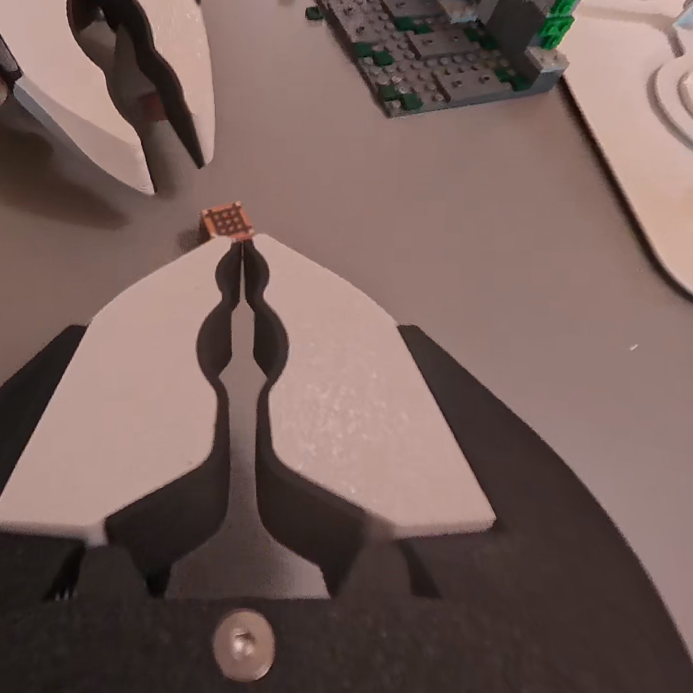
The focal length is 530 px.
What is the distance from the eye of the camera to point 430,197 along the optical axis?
237mm

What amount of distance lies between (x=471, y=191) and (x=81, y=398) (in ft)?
0.687

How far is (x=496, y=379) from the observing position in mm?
210

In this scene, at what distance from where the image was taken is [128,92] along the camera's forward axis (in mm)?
211

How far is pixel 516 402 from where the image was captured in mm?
209

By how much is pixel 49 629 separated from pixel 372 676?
0.030 metres

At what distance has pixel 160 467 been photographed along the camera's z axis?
7.0 centimetres

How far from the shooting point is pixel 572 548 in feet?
0.235

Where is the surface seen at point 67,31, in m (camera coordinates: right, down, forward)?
(-0.087, -0.100, 0.141)

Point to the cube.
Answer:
[227,222]

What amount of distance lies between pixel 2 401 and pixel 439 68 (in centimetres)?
26.8

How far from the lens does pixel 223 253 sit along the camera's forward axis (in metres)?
0.112

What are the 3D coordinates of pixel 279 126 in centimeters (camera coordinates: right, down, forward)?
(-3.2, -10.3, 23.2)

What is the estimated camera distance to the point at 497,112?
27.2 centimetres
